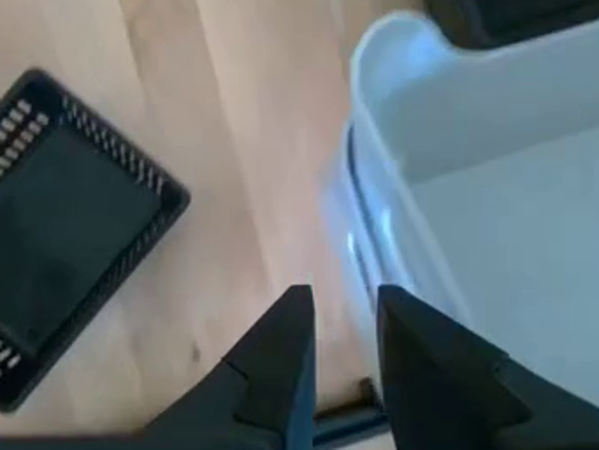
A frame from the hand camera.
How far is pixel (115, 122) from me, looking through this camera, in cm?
35.6 cm or so.
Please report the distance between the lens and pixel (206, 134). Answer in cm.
Pixel (206, 134) sits about 36.7 cm away.
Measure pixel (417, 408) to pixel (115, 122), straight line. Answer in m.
Close to 0.319 m.
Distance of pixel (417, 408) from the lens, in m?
Roughly 0.082 m.
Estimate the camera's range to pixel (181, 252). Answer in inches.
14.6 in from the camera.
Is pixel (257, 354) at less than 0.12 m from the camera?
yes
